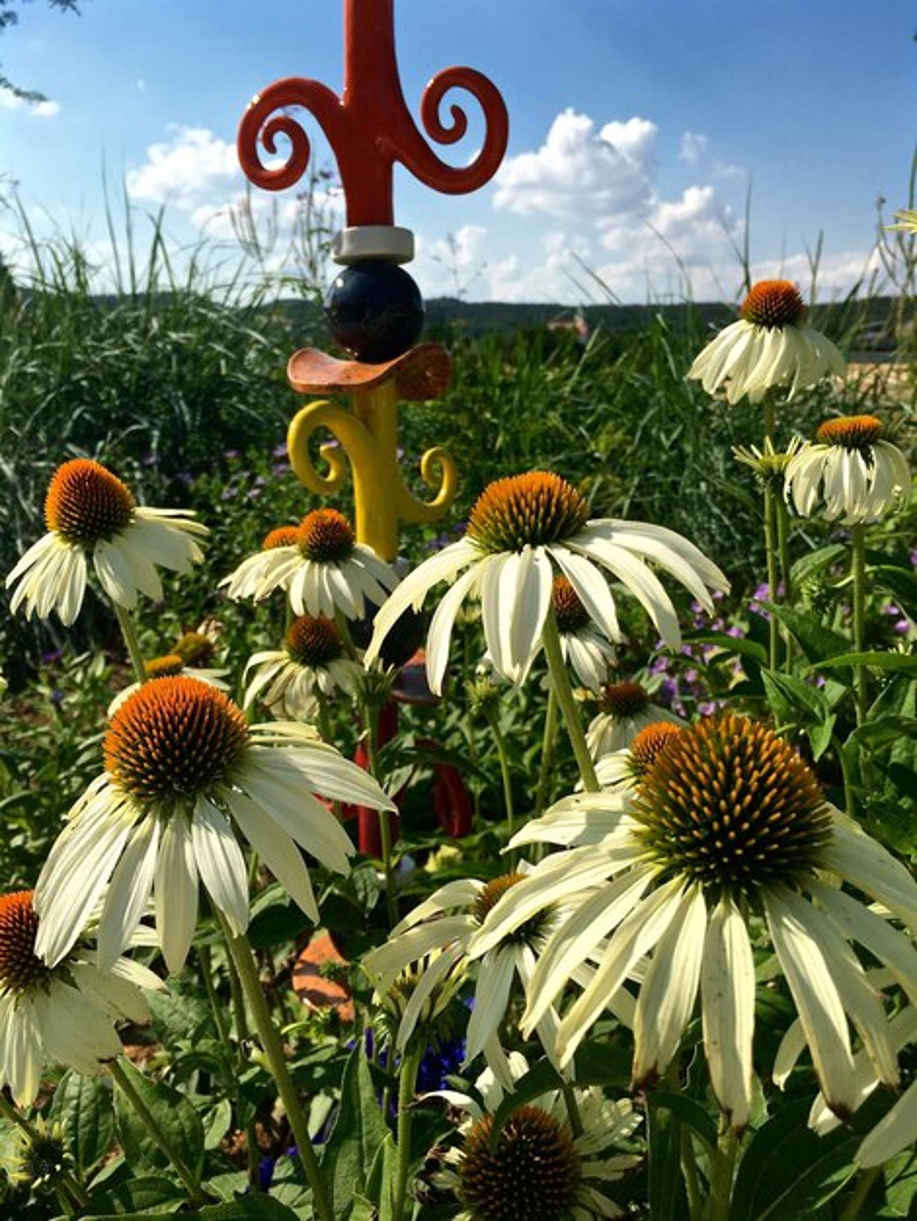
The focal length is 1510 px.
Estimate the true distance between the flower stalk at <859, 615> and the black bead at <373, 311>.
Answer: About 15.8 inches.
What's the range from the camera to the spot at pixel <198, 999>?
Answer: Looks like 31.4 inches.
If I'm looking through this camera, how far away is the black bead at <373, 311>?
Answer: 40.6 inches, roughly.
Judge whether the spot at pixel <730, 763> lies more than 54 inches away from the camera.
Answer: nope
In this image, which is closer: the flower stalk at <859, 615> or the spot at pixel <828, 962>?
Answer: The spot at pixel <828, 962> sits closer.
